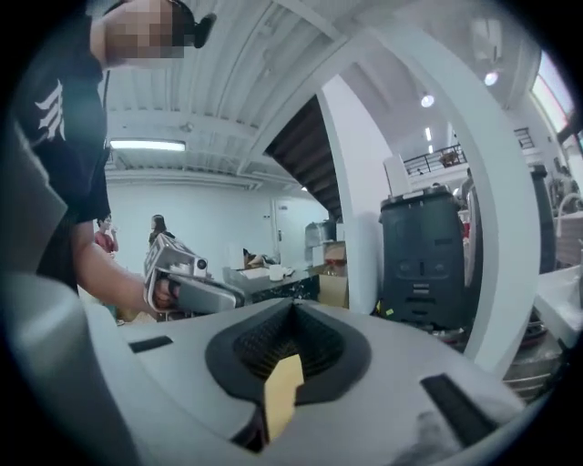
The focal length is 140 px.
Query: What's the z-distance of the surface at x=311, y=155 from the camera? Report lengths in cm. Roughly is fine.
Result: 200 centimeters
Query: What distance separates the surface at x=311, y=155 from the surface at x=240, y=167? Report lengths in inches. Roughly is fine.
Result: 50 inches
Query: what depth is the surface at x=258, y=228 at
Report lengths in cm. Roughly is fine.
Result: 330 centimeters
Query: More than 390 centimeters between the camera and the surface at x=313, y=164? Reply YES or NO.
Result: NO
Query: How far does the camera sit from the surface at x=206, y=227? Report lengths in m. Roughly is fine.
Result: 2.64 meters
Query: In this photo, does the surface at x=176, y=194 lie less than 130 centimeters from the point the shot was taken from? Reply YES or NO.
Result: NO
